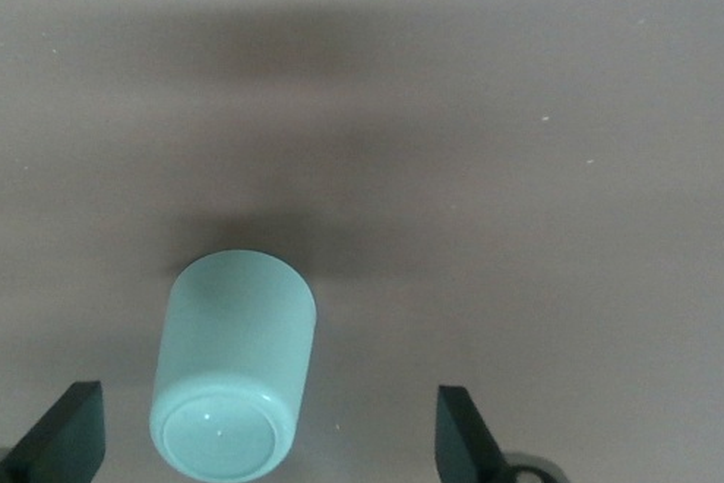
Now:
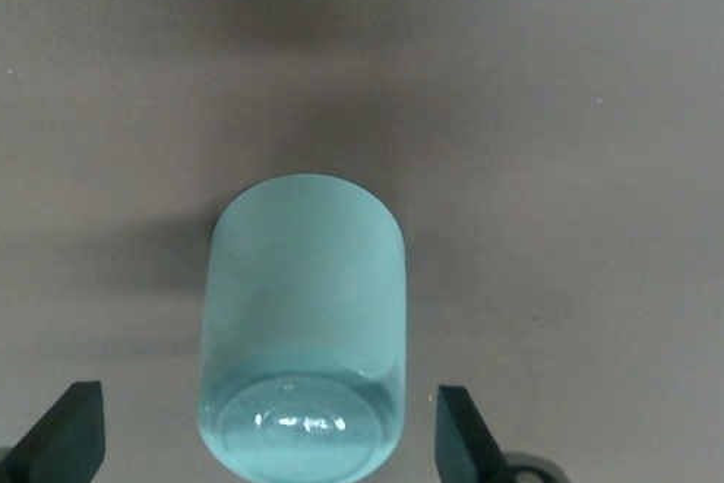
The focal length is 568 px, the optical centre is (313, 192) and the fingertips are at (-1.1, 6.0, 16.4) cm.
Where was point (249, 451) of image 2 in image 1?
[185, 450]
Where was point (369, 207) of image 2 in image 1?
[287, 275]
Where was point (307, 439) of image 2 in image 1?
[228, 442]
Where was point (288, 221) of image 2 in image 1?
[228, 284]
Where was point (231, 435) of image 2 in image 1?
[173, 437]
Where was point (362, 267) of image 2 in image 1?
[277, 320]
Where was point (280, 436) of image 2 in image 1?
[208, 439]
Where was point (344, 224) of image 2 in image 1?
[268, 287]
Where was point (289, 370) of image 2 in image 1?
[218, 392]
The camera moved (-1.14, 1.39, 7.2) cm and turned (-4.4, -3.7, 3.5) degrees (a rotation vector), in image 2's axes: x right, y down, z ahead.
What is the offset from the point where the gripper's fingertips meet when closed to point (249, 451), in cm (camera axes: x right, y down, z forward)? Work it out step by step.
Same point in image 1: (185, 450)
Lens distortion: small
Without the rotation = (185, 450) rotated by (4.4, 3.7, -3.5) degrees = (240, 402)
Shift in y = 402 - 451 = -49 px
Pixels from centre = 402 - 192 = 210 px
Depth = (focal length * move down - pixels from centre * move ahead) / shift = (568 * 1.39 - 210 * 7.2) / (-49) = (789.52 - 1512) / (-49) = -722.48 / (-49) = 14.7 cm
Right of the camera = (x - centre x) * depth / focal length = (249 - 313) * 14.7 / 568 = -1.7 cm
Down from the camera = (y - centre y) * depth / focal length = (451 - 192) * 14.7 / 568 = 6.7 cm
Offset = (right, down, depth) - fingertips = (-1.7, 6.7, 14.7) - (-1.1, 6.0, 16.4) = (-0.6, 0.7, -1.7) cm
Would the fingertips close on that exact spot? yes
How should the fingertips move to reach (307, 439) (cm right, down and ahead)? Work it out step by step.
Same point in image 1: (228, 442)
Lens distortion: small
Without the rotation = (228, 442) rotated by (4.4, 3.7, -3.5) degrees = (281, 394)
Shift in y = 394 - 439 = -45 px
Pixels from centre = 394 - 192 = 202 px
Depth = (focal length * move down - pixels from centre * move ahead) / shift = (568 * 1.39 - 202 * 7.2) / (-45) = (789.52 - 1454.4) / (-45) = -664.88 / (-45) = 14.8 cm
Right of the camera = (x - centre x) * depth / focal length = (307 - 313) * 14.8 / 568 = -0.2 cm
Down from the camera = (y - centre y) * depth / focal length = (439 - 192) * 14.8 / 568 = 6.4 cm
Offset = (right, down, depth) - fingertips = (-0.2, 6.4, 14.8) - (-1.1, 6.0, 16.4) = (0.9, 0.4, -1.6) cm
Would the fingertips close on that exact spot? yes
